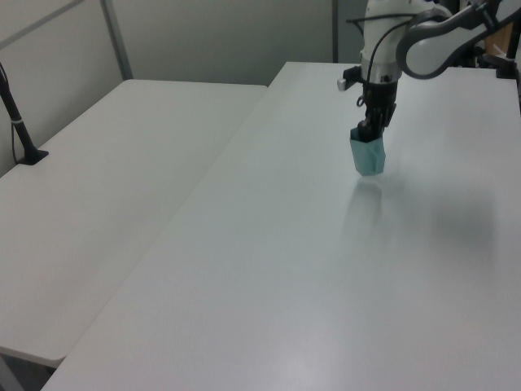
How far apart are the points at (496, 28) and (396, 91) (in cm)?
26.8
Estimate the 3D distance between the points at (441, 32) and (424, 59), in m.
0.05
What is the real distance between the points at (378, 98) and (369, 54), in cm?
10.5
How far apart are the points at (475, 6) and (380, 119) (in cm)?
33.5
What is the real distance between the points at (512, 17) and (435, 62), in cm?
13.9
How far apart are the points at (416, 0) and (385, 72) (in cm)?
14.8
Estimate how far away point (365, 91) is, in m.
1.11
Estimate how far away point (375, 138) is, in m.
1.19
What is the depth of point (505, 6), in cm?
84.2
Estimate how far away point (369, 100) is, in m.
1.11
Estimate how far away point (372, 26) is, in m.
1.00
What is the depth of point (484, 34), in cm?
87.5
